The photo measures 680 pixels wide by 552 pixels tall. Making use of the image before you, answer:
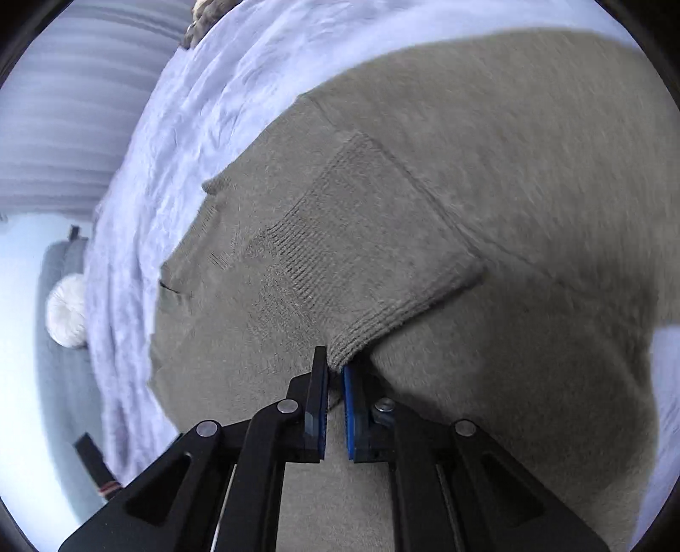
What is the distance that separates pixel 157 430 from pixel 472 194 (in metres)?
0.580

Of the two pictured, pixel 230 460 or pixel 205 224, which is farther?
pixel 205 224

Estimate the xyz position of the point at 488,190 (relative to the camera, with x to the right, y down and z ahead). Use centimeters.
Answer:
(5.4, -3.4, 7.6)

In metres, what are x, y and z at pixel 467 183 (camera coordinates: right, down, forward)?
(0.048, -0.038, 0.081)

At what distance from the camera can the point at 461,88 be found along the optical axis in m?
0.078

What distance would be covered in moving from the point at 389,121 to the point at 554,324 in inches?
4.17

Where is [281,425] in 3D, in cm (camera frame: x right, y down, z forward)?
(-1.7, 4.2, 7.1)

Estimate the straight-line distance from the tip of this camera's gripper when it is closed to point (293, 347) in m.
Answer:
0.024

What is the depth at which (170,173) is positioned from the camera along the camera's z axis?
0.891 ft

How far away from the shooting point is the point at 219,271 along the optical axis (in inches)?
7.28

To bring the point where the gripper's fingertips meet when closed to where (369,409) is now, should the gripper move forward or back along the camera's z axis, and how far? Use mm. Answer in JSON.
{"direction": "back", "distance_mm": 50}

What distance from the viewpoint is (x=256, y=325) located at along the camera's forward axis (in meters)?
0.154

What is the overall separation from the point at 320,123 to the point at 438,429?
152 mm

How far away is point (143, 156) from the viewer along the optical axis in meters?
0.461

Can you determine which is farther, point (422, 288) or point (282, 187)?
point (282, 187)

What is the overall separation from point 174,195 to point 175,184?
0.015 m

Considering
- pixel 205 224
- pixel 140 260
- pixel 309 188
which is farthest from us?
pixel 140 260

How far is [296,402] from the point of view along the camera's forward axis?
8.1 centimetres

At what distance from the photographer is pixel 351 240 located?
0.112 meters

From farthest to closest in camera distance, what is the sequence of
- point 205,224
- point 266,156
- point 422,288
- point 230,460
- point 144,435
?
point 144,435, point 205,224, point 266,156, point 422,288, point 230,460

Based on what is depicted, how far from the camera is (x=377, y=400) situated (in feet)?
0.272

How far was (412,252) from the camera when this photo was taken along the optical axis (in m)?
0.094

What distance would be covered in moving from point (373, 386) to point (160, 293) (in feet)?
0.887

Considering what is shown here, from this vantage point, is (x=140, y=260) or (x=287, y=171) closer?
(x=287, y=171)

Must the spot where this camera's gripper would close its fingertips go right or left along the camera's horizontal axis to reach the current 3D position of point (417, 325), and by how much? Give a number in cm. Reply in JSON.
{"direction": "right", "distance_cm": 2.9}

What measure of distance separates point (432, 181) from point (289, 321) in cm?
9.6

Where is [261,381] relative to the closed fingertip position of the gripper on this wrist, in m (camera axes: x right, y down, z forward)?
(-0.048, 0.022, 0.022)
